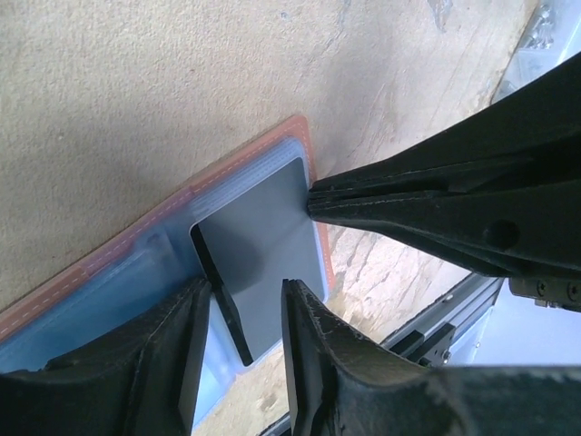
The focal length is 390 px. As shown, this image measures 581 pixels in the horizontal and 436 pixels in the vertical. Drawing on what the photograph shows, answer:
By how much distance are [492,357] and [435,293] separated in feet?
1.090

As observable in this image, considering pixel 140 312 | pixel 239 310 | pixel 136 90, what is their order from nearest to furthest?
1. pixel 136 90
2. pixel 140 312
3. pixel 239 310

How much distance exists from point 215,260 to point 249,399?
0.355ft

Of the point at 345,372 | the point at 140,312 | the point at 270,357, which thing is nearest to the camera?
the point at 345,372

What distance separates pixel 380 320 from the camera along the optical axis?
1.041ft

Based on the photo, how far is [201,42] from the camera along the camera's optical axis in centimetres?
11.8

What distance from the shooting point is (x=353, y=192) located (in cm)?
14.9

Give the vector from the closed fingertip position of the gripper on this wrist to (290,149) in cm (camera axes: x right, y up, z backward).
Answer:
(1.7, 5.3, -1.1)

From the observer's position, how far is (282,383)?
23.5 centimetres

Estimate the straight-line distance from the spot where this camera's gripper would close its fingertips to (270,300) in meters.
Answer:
0.032

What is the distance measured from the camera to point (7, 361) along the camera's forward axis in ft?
0.336

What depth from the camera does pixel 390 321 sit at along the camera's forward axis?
1.100ft

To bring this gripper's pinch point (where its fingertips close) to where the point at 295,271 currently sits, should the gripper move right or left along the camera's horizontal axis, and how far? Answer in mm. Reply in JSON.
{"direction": "right", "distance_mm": 20}

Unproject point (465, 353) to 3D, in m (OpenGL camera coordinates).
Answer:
(0.263, -0.206, -0.609)

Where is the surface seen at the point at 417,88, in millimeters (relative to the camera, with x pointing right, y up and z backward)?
(71, 73, -226)

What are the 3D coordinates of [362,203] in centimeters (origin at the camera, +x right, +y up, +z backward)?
(2.6, 0.5, -14.3)

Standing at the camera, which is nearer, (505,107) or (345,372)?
(345,372)

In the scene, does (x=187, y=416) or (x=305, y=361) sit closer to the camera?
(x=305, y=361)

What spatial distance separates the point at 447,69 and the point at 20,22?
0.229m

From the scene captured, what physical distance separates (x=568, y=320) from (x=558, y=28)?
0.427 metres

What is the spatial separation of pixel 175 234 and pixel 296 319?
52mm

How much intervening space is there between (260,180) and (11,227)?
0.083 metres

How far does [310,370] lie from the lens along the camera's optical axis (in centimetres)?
7.9

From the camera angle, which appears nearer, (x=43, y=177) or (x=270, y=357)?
(x=43, y=177)

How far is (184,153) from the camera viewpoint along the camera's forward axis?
0.127 metres

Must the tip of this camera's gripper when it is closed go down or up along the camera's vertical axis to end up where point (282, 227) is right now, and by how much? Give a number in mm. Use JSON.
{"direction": "up", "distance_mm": 21}

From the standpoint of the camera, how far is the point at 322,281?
20.8 cm
